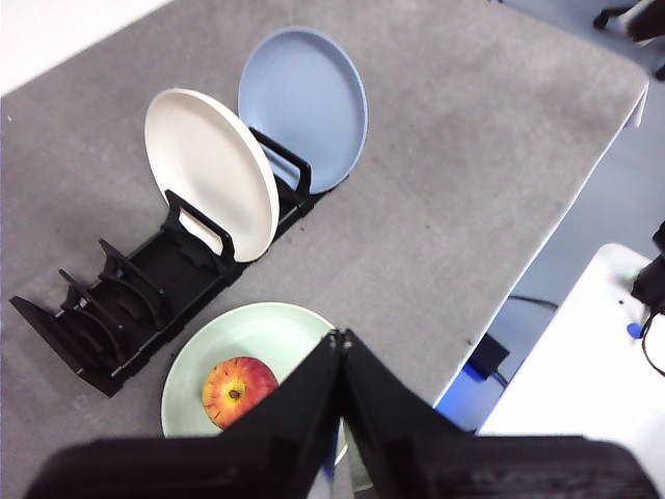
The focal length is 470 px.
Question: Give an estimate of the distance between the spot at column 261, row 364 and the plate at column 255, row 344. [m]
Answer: 0.069

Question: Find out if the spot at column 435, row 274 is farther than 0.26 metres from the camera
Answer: yes

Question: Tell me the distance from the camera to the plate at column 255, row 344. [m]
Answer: 0.526

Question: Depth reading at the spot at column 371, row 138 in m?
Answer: 0.697

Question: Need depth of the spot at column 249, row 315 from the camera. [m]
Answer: 0.530

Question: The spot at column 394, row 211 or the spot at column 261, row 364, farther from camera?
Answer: spot at column 394, row 211

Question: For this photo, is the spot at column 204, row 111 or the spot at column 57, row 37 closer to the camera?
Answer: spot at column 204, row 111

